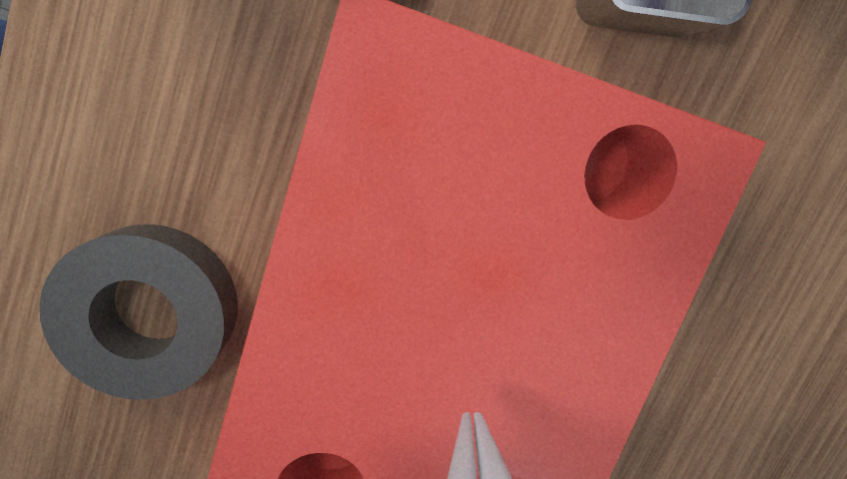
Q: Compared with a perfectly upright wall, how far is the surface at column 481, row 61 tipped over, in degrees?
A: 90
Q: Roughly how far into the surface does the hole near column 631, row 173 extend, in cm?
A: 3.7
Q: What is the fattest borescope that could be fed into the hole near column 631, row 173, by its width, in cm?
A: 3.2
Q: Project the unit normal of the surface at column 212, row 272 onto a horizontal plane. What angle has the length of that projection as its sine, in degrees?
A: 90
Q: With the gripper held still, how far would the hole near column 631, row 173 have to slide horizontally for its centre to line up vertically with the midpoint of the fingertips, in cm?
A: 9.0
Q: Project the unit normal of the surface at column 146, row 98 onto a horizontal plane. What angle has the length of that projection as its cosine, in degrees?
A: 90
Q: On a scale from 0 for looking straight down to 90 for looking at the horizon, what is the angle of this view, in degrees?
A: 14
